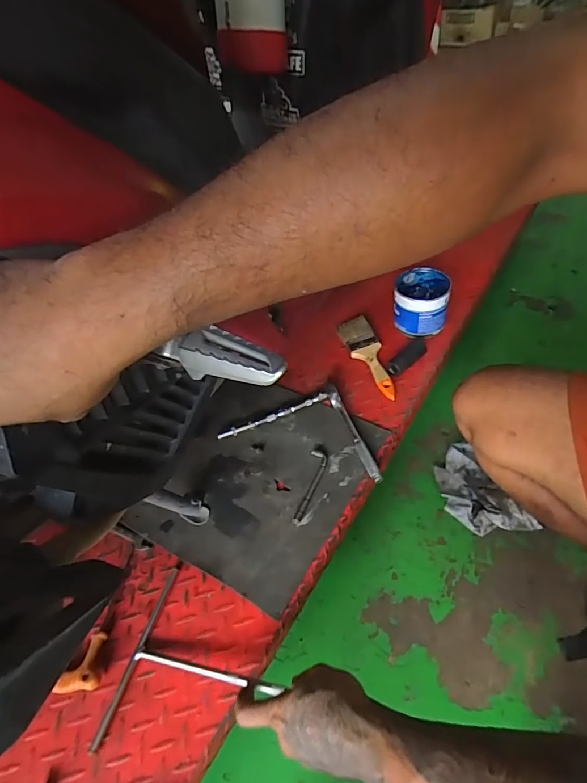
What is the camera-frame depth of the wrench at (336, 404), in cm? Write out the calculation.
Edges: (219, 433), (382, 477)
True span parallel to the image plane ≈ 27.5 cm
Apparent span = √((382 - 219)² + (477 - 433)²) = 169 px
Focal length ≈ 430 px
Distance from the camera = focal length · true span / apparent span = 430 · 27.5 / 169 = 70.0 cm
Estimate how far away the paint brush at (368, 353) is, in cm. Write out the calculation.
Edges: (348, 319), (393, 401)
True span parallel to the image plane ≈ 17.2 cm
Apparent span = √((393 - 348)² + (401 - 319)²) = 94 px
Distance from the camera = focal length · true span / apparent span = 430 · 17.2 / 94 = 78.7 cm
